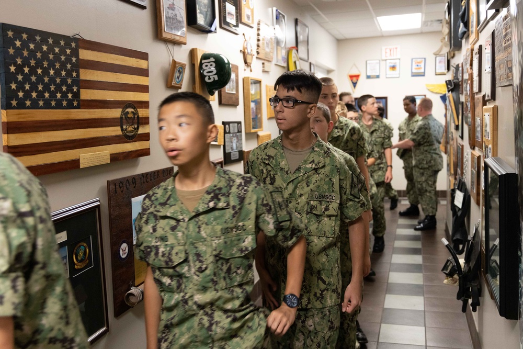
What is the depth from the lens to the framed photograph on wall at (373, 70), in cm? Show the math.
Edge pixels: (373, 59), (373, 78)
Physical size across the line of sight: about 34.5 cm
Apparent size = 78 - 59 = 19 px
Focal length: about 480 px
Depth = focal length * physical size / apparent size = 480 * 34.5 / 19 = 871.6 cm
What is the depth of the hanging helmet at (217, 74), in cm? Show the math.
Edge pixels: (212, 53), (212, 95)
Physical size across the line of sight: about 25.4 cm
Apparent size = 95 - 53 = 42 px
Depth = focal length * physical size / apparent size = 480 * 25.4 / 42 = 290.3 cm
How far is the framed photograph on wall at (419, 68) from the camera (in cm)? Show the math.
Edge pixels: (418, 57), (418, 76)
Physical size across the line of sight: about 33.9 cm
Apparent size = 76 - 57 = 19 px
Depth = focal length * physical size / apparent size = 480 * 33.9 / 19 = 856.4 cm
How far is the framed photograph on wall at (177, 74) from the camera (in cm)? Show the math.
Edge pixels: (179, 61), (173, 88)
Physical size across the line of sight: about 14.8 cm
Apparent size = sqrt((179 - 173)^2 + (88 - 61)^2) = 28 px
Depth = focal length * physical size / apparent size = 480 * 14.8 / 28 = 253.7 cm
